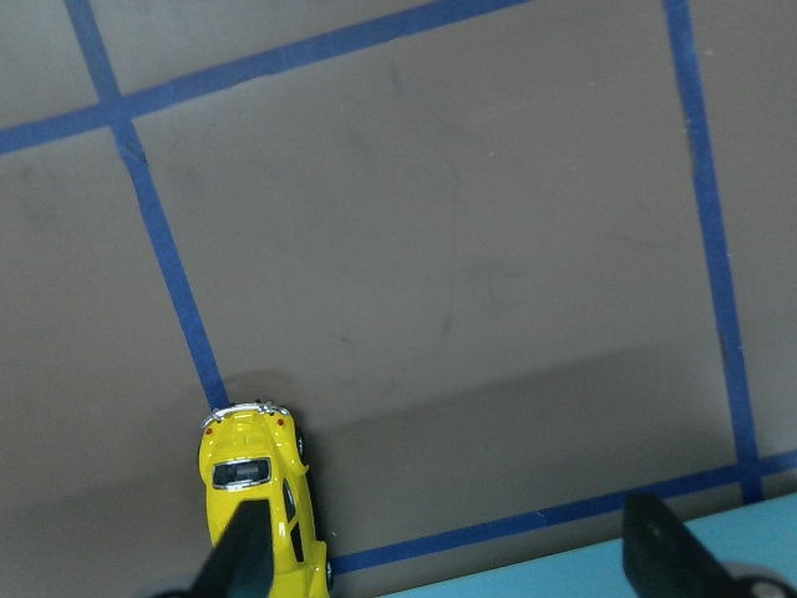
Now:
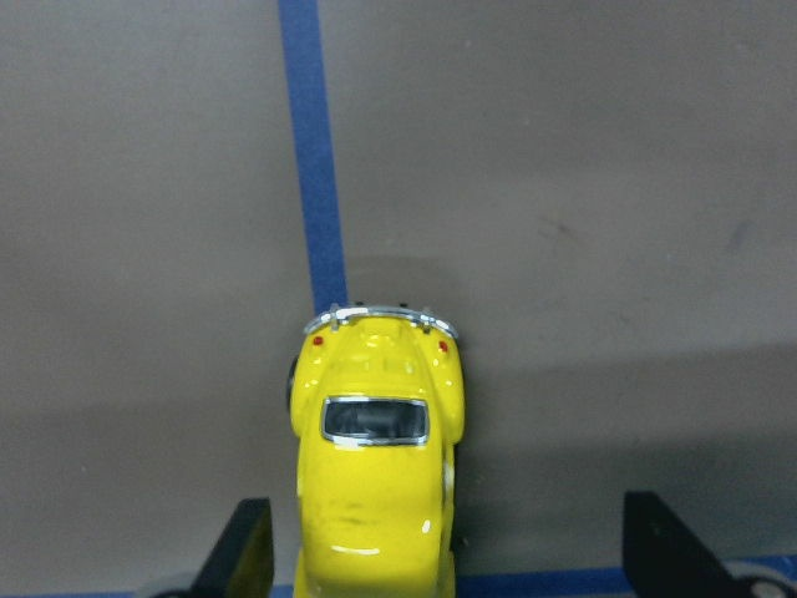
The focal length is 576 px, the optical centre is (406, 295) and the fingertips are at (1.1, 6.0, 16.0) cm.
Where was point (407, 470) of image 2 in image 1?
[262, 498]
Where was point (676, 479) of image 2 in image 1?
[453, 472]
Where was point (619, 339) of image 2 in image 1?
[393, 396]
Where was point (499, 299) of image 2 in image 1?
[317, 386]
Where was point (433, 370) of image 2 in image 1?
[275, 438]
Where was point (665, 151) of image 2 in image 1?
[390, 287]
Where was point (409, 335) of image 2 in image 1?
[259, 419]
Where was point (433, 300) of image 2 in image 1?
[277, 394]
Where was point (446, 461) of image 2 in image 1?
[289, 488]
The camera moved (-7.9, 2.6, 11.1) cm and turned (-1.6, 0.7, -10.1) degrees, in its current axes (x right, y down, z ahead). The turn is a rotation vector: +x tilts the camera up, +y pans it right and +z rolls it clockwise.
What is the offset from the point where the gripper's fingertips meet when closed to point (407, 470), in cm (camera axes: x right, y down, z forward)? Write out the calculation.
Same point in image 1: (262, 498)
Lens distortion: small
Corrected for the turn = (262, 498) rotated by (1.6, -0.7, 10.1) degrees = (224, 452)
Shift in x = 224 - 407 = -183 px
Pixels from centre = 224 - 406 = -182 px
Depth = (focal length * move right - pixels from centre * move ahead) / shift = (576 * (-7.9) - (-182) * 11.1) / (-183) = (-4550.4 - (-2020.2)) / (-183) = -2530.2 / (-183) = 13.8 cm
Right of the camera = (x - centre x) * depth / focal length = (407 - 406) * 13.8 / 576 = 0.0 cm
Down from the camera = (y - centre y) * depth / focal length = (470 - 295) * 13.8 / 576 = 4.2 cm
Offset = (right, down, depth) - fingertips = (0.0, 4.2, 13.8) - (1.1, 6.0, 16.0) = (-1.1, -1.8, -2.2) cm
Between the fingers? no
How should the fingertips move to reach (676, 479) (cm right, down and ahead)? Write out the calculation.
Same point in image 1: (453, 472)
Lens distortion: small
Corrected for the turn = (453, 472) rotated by (1.6, -0.7, 10.1) degrees = (416, 459)
Shift in x = 416 - 676 = -260 px
Pixels from centre = 416 - 406 = 10 px
Depth = (focal length * move right - pixels from centre * move ahead) / shift = (576 * (-7.9) - 10 * 11.1) / (-260) = (-4550.4 - 111) / (-260) = -4661.4 / (-260) = 17.9 cm
Right of the camera = (x - centre x) * depth / focal length = (676 - 406) * 17.9 / 576 = 8.4 cm
Down from the camera = (y - centre y) * depth / focal length = (479 - 295) * 17.9 / 576 = 5.7 cm
Offset = (right, down, depth) - fingertips = (8.4, 5.7, 17.9) - (1.1, 6.0, 16.0) = (7.3, -0.3, 1.9) cm
Between the fingers? no
